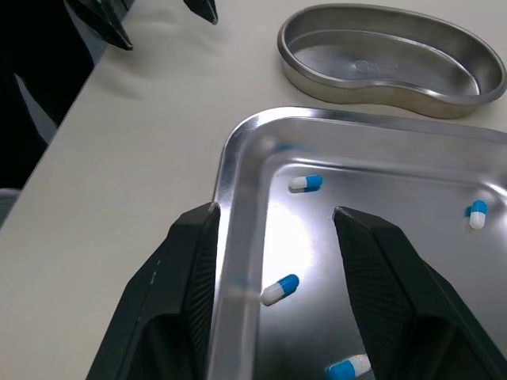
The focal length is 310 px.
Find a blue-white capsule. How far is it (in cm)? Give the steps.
Position in the image: (283, 286)
Endpoints: (262, 300), (298, 279)
Size in pixels = sqrt((298 - 262)**2 + (300 - 279)**2) = 42 px
Real size ~ 2.2 cm
Distance from the camera = focal length * real size / size in pixels = 310 * 2.2 / 42 = 16.2 cm
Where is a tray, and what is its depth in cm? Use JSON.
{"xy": [414, 173], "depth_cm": 20.5}
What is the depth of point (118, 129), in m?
0.219
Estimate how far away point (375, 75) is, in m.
0.268
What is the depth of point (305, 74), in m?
0.229
